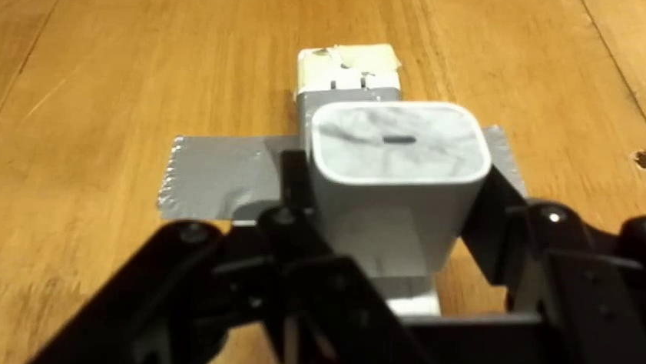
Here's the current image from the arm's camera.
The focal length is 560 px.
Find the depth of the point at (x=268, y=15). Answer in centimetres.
32.0
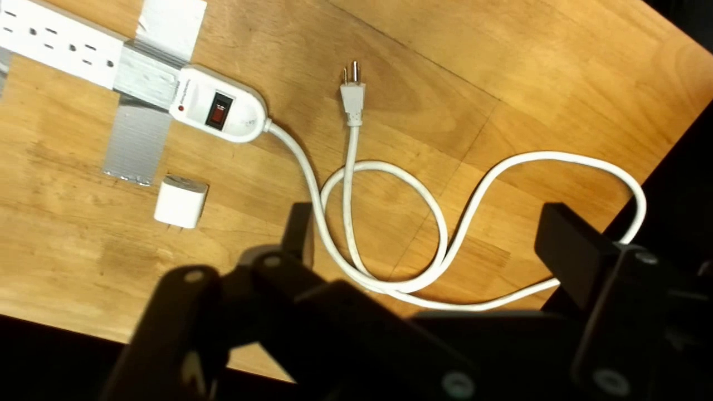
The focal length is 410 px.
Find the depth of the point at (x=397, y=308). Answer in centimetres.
52.0
